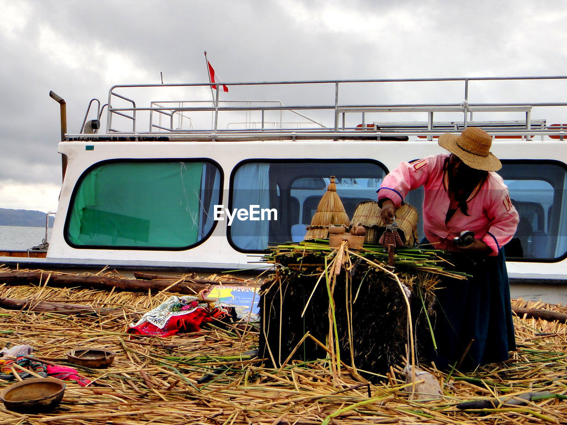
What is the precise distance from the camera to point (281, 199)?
6290 millimetres

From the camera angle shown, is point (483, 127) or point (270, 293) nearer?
point (270, 293)

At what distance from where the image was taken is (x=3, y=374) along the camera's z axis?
2.79 m

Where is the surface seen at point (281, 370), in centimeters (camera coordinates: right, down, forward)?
(-1, 87, 281)

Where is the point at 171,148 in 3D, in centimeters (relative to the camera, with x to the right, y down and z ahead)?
(-146, -84, 666)

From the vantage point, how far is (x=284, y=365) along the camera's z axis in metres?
2.89

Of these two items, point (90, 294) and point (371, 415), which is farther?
point (90, 294)

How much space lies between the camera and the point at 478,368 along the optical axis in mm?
3363

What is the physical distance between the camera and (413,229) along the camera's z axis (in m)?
3.17

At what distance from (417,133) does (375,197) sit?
3.40 ft

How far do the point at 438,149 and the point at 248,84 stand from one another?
250 cm

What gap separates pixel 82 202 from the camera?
6806 mm

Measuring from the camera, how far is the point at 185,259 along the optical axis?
644cm

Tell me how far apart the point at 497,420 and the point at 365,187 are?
13.2ft

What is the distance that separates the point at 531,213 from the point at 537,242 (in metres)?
0.34

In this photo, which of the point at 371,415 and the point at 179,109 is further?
the point at 179,109

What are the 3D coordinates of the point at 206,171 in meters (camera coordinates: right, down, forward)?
(-1.00, -0.53, 6.59)

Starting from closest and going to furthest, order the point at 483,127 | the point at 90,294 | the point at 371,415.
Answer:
the point at 371,415 < the point at 90,294 < the point at 483,127

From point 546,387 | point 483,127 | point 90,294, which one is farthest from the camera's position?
point 483,127

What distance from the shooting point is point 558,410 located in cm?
243

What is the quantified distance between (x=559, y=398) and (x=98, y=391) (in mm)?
2286

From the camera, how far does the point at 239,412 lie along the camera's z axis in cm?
226

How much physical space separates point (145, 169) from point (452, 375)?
191 inches
